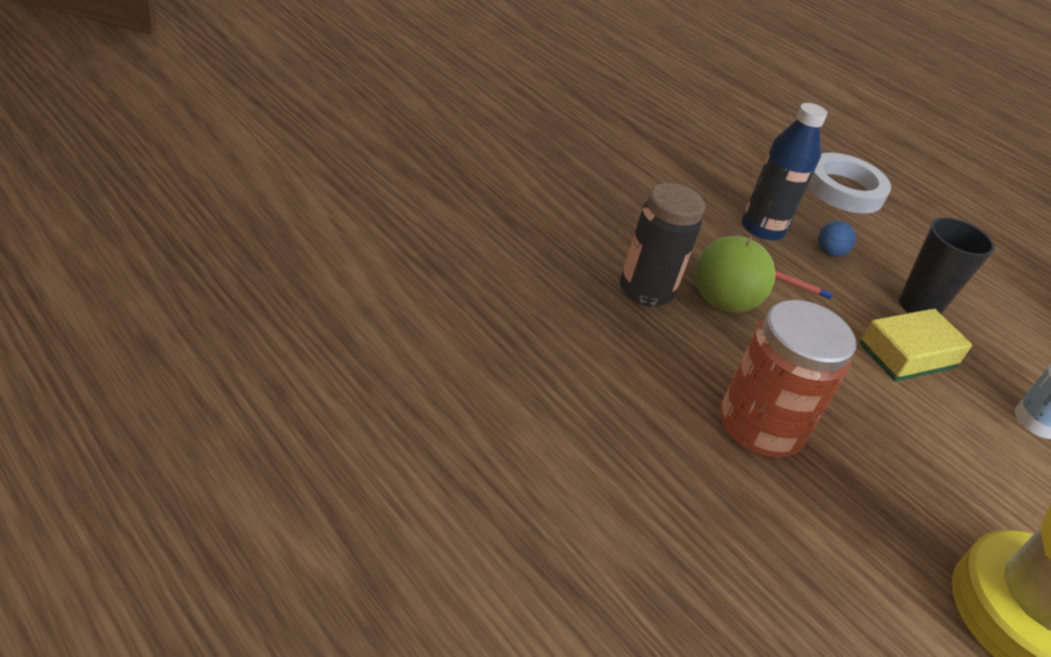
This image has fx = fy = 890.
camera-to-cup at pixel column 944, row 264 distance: 94.9 centimetres
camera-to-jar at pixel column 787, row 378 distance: 73.6 centimetres
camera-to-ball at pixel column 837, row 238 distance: 103.8 centimetres
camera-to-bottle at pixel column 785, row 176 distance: 101.3 centimetres
